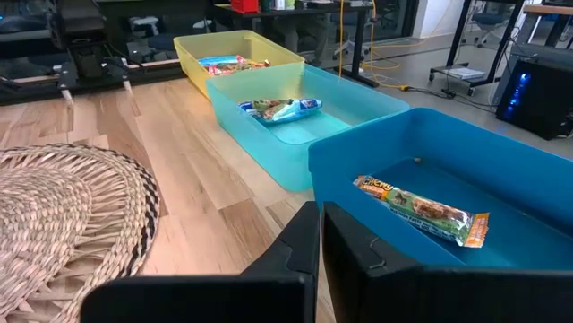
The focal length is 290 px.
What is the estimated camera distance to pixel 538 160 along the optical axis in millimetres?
274

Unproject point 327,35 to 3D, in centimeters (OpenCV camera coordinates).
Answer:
(38.0, -130.5, 305.9)

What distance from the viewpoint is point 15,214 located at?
0.284 meters

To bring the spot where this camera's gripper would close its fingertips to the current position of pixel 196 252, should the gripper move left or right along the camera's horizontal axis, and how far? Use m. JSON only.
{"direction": "left", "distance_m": 0.092}

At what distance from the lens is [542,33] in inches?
96.71

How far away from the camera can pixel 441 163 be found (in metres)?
0.357

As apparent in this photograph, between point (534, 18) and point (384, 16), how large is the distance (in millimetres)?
2613

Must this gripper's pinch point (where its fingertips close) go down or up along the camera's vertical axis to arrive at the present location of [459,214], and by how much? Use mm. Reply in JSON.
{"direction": "down", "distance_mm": 31}

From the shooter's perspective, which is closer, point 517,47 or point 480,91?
point 517,47

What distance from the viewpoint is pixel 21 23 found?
725mm

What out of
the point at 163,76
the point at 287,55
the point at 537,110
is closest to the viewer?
the point at 287,55

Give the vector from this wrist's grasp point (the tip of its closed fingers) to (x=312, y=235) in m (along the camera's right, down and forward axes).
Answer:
(-0.005, 0.001, -0.033)

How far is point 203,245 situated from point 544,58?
2.790m

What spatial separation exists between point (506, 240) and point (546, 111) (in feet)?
8.248

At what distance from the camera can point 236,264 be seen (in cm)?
24.3

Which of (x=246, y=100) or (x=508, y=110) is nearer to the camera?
(x=246, y=100)

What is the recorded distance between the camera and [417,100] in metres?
2.721

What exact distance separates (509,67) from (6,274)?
3.024 m

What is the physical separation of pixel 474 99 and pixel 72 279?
10.706ft

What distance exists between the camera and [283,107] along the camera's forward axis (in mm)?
454

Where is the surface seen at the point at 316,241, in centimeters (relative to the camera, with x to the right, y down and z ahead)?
(0.6, 2.0, 7.3)

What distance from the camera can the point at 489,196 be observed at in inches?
12.53

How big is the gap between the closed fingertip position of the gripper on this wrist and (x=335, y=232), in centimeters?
2.9

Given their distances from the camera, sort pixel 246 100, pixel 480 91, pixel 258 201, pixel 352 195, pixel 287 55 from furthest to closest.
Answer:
pixel 480 91, pixel 287 55, pixel 246 100, pixel 258 201, pixel 352 195

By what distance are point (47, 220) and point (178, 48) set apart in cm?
43.7

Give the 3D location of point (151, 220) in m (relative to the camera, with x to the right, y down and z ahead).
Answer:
(-0.135, 0.058, 0.283)

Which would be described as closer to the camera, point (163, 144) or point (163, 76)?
point (163, 144)
